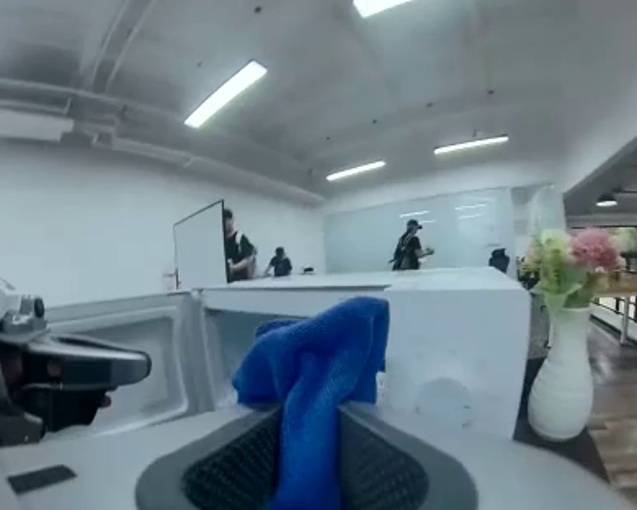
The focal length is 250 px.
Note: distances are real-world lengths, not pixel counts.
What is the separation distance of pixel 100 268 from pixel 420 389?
3.701 meters

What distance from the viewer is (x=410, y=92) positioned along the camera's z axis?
11.282 feet

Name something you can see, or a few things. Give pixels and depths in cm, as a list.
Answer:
- blue cloth (302, 427): 8.6 cm

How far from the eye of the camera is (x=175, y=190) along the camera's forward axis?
346.9 cm

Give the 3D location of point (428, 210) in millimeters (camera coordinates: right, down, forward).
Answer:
(2237, -937, 4816)

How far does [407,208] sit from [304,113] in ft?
9.043

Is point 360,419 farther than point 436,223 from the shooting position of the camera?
No

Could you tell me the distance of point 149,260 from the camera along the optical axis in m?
3.050

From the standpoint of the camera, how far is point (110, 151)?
2708mm

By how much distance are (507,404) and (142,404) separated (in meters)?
0.462

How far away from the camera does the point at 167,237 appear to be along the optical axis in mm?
3301

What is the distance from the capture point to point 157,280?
3.109 metres

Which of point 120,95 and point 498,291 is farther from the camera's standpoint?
point 120,95

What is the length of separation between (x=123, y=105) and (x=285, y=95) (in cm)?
218.0

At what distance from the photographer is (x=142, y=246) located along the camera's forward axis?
9.850 ft

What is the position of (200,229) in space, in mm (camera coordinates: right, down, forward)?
(-1232, -281, 2430)

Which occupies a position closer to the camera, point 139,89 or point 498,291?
point 498,291

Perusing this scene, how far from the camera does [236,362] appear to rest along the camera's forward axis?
0.422 m
